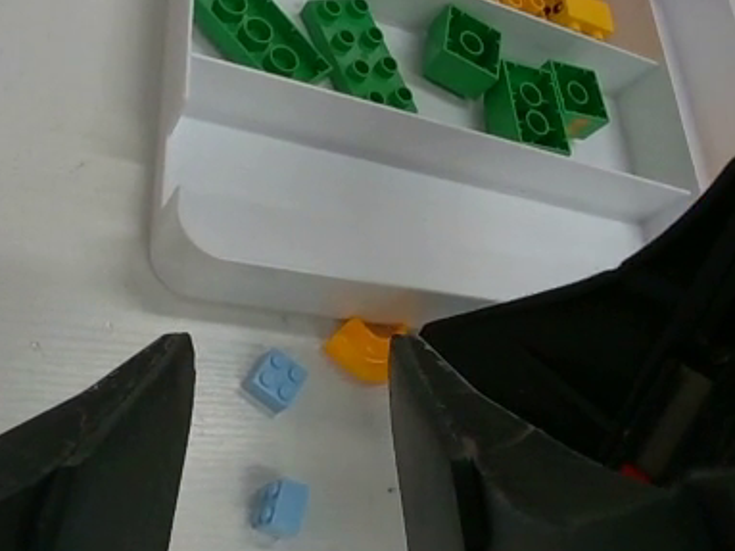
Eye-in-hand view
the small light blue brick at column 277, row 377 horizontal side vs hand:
left
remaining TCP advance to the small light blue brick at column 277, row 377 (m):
0.053
